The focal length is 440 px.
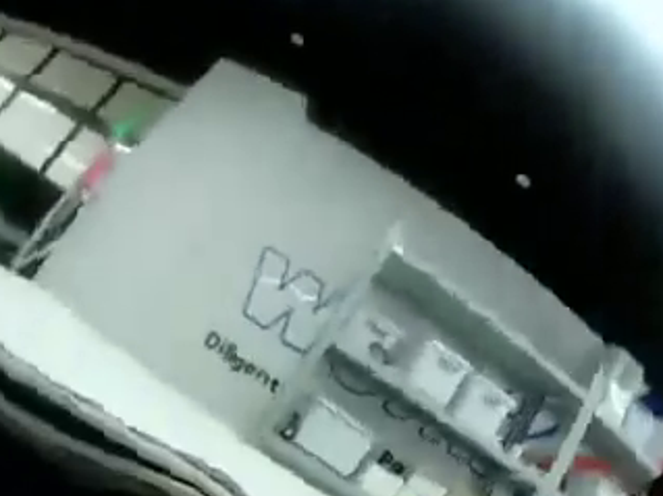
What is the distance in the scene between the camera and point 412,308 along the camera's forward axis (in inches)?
110.09

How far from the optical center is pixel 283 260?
9.258 feet

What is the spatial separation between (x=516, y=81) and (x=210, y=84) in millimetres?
2111

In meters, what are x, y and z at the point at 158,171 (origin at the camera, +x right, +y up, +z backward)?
(-1.124, 0.546, -2.762)

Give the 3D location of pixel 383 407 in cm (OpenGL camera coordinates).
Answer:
(35.3, -98.0, -262.1)

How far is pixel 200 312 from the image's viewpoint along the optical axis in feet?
8.61

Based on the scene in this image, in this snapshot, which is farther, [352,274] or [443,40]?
[352,274]

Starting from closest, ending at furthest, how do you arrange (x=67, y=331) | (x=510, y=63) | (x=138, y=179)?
(x=67, y=331) < (x=510, y=63) < (x=138, y=179)

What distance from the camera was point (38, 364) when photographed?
373mm

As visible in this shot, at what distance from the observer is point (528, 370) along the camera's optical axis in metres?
2.45

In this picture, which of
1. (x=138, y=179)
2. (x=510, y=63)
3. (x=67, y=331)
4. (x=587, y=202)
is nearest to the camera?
(x=67, y=331)

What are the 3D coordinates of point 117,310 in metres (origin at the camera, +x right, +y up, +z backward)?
(-1.331, -0.369, -2.494)

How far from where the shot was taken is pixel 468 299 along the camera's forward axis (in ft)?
7.42

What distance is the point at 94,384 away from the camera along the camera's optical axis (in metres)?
0.47

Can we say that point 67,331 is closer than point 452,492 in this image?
Yes

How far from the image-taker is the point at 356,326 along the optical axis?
2.24 meters

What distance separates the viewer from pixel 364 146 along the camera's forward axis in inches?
124.77

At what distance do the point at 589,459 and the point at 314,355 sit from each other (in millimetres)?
2485

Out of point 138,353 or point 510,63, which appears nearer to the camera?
point 510,63

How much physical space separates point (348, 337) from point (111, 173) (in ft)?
6.11

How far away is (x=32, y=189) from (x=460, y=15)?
128.88 inches

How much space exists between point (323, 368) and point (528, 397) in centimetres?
151.9

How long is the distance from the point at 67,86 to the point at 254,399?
3.45m
